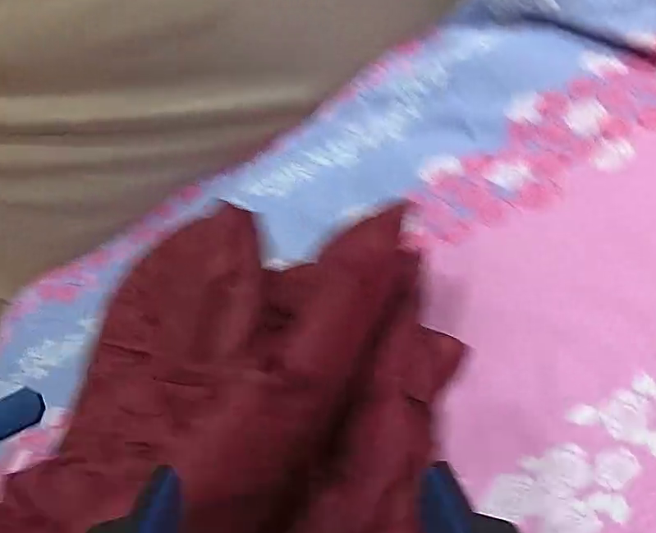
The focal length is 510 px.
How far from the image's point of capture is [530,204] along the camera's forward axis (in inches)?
14.47

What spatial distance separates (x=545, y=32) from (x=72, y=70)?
581 millimetres

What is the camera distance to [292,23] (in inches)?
24.01

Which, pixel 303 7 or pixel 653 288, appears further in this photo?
pixel 303 7

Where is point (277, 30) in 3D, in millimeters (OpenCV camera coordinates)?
(-62, -314, 614)

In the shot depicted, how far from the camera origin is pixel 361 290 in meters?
0.275

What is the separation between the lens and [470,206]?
0.407 meters

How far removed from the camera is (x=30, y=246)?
778mm

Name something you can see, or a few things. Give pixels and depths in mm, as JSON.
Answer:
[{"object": "beige curtain", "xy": [50, 4], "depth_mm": 523}, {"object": "dark red quilted jacket", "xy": [288, 456], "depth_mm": 221}]

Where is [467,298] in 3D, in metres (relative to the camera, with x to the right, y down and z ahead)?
(0.095, 0.020, 0.336)

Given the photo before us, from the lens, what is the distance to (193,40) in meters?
0.601

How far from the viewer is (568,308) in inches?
10.82

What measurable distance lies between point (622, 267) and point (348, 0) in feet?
1.644

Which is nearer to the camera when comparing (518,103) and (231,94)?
(518,103)

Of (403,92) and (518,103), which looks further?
(403,92)

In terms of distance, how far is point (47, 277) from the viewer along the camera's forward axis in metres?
0.823

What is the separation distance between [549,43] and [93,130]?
595mm

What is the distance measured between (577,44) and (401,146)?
0.222 metres
